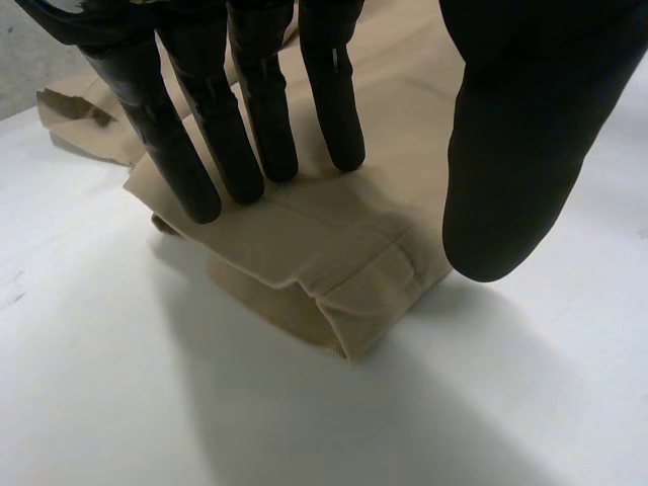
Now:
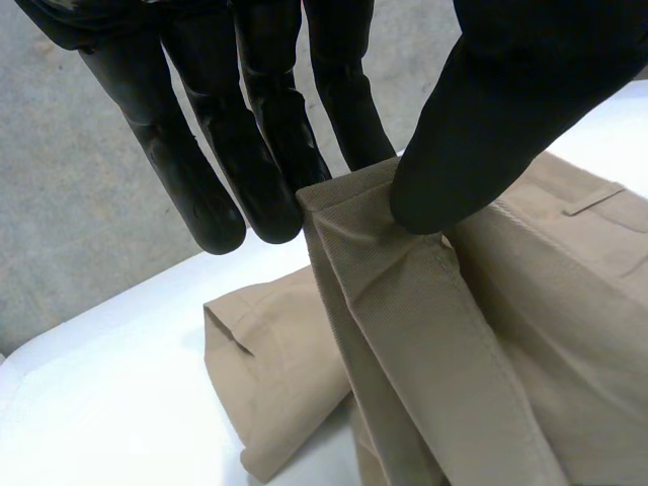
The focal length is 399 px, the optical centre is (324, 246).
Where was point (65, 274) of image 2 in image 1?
out of view
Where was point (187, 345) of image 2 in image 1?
[19, 164]
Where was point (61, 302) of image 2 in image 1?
out of view
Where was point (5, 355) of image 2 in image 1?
out of view
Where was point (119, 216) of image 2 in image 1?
out of view
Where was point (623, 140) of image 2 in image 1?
out of view
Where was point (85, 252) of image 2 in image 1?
out of view
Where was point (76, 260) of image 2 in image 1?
out of view
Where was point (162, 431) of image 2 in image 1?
out of view
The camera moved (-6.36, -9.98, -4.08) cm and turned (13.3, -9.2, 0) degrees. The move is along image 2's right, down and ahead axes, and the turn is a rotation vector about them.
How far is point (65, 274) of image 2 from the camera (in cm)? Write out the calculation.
In image 1: out of view, so can't triangulate
Depth ≈ 70.0 cm
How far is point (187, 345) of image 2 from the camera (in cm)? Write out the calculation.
In image 1: (19, 164)
Lens distortion: small
With the camera's turn undone = (19, 164) rotated by (-13.3, 9.2, 0) degrees = (115, 261)
Shift in y = 261 − 345 = -84 px
Pixels from centre = 261 − 246 = 15 px
Depth = (focal length × move down − pixels from centre × move ahead) / shift = (399 × (-9.98) − 15 × (-4.08)) / (-84) = (-3982.02 − (-61.2)) / (-84) = -3920.82 / (-84) = 46.7 cm
